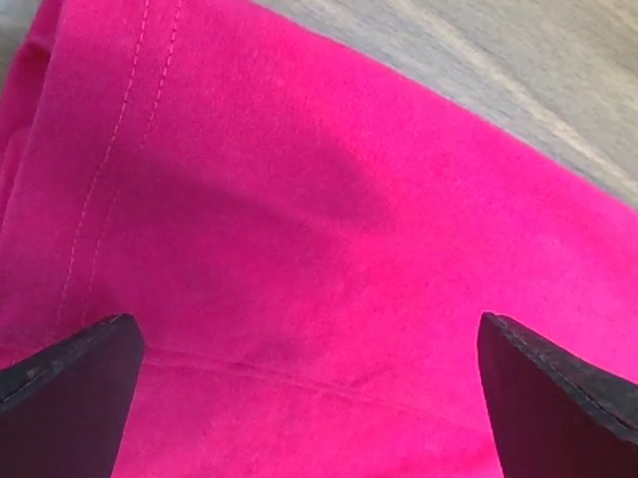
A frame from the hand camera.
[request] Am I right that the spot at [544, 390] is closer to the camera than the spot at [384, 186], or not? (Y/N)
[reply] Y.
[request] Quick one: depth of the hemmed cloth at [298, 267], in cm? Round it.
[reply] 17 centimetres.
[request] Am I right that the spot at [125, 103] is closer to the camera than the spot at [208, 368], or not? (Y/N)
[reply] Y.
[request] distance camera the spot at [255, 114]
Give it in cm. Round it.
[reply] 15 centimetres.
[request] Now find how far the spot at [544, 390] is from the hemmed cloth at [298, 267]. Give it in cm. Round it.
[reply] 8 centimetres.
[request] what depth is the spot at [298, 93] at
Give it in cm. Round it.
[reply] 15 centimetres.
